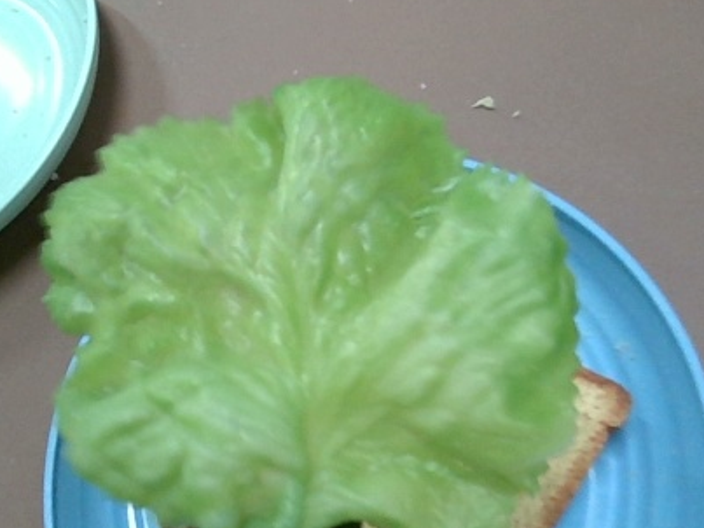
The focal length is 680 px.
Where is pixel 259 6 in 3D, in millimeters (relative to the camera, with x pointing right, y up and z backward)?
(-42, 115, -308)

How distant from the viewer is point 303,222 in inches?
5.30

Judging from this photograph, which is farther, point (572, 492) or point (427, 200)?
point (572, 492)

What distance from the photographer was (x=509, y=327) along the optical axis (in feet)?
0.423

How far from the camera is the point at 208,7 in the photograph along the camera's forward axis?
31.3cm

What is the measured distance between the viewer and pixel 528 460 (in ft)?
0.414

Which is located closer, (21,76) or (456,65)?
(456,65)

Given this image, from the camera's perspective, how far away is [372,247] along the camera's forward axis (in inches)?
5.32

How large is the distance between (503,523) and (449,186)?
68 millimetres

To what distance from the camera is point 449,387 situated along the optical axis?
12.5cm

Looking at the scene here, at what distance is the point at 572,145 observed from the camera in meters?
0.260

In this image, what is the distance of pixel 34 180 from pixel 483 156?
17.3 centimetres

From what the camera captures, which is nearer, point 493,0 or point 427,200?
point 427,200

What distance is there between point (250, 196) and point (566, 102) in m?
0.172

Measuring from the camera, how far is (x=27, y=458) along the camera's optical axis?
238 millimetres

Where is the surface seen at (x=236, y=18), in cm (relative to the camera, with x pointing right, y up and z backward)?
(-5.2, 11.0, -30.7)

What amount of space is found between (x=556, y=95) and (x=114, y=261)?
0.645ft

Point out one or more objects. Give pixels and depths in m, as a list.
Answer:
- leaf [306,320]: 0.129 m
- bread [533,521]: 0.192 m
